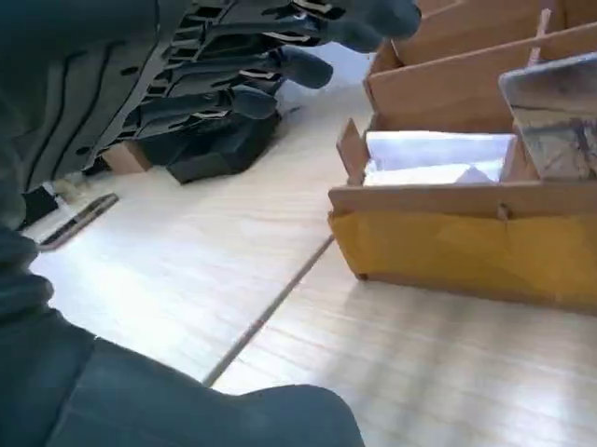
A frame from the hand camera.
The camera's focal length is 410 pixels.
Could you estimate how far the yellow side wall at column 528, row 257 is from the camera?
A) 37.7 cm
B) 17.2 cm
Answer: B)
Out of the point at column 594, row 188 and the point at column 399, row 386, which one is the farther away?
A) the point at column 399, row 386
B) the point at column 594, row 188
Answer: A)
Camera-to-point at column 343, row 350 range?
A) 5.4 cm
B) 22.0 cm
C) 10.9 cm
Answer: B)
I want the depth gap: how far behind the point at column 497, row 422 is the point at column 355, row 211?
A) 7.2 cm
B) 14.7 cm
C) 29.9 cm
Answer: A)
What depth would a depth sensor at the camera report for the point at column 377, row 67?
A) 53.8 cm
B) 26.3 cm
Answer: B)
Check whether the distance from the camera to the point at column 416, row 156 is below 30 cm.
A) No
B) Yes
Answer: B)
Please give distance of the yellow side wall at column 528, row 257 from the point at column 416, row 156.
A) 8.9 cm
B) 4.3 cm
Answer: A)
